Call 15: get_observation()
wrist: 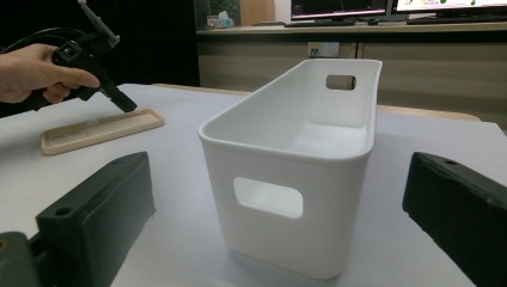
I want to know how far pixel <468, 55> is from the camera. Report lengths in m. around 1.2 meters
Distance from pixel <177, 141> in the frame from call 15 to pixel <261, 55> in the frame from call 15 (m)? around 1.4 meters
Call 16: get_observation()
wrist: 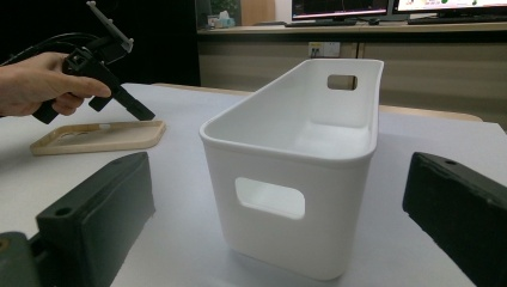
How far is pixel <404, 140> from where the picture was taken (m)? around 0.3 meters
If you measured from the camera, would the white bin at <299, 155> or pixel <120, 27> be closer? the white bin at <299, 155>
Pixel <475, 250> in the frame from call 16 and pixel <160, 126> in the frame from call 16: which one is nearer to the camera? pixel <475, 250> in the frame from call 16
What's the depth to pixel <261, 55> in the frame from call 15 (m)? around 1.6 meters
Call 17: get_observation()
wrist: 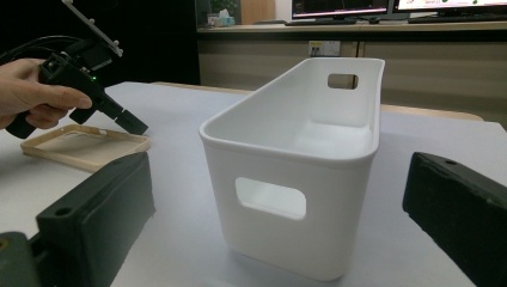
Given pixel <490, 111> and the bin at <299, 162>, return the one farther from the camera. pixel <490, 111>
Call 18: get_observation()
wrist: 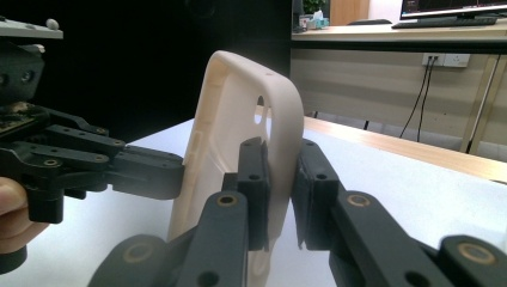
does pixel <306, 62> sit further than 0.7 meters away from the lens yes
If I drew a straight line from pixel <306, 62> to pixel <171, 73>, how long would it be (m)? around 0.8 meters
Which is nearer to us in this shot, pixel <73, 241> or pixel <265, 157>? pixel <265, 157>
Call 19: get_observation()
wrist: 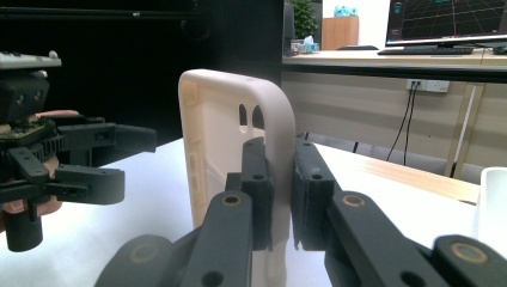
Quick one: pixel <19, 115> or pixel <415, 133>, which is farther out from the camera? pixel <415, 133>
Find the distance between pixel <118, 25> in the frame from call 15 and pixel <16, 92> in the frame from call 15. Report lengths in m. around 1.4 meters
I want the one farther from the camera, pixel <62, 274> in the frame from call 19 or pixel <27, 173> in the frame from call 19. pixel <62, 274> in the frame from call 19
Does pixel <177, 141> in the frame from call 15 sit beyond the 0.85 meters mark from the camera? no
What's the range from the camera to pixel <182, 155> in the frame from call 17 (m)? around 0.3 meters
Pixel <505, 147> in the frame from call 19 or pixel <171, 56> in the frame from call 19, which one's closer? pixel <505, 147> in the frame from call 19
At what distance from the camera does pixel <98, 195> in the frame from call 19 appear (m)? around 0.2 meters
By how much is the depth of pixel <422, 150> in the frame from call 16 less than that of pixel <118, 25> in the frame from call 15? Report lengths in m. 1.2 meters
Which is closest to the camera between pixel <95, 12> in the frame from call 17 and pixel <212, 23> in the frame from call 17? pixel <95, 12> in the frame from call 17
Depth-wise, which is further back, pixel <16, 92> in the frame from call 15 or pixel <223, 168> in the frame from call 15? pixel <16, 92> in the frame from call 15
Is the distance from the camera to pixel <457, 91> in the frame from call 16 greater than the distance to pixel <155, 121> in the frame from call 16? yes
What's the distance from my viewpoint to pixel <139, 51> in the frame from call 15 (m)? around 1.6 meters
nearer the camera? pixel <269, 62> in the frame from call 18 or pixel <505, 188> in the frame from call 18 pixel <505, 188> in the frame from call 18
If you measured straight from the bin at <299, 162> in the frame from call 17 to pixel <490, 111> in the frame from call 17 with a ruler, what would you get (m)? around 1.6 meters
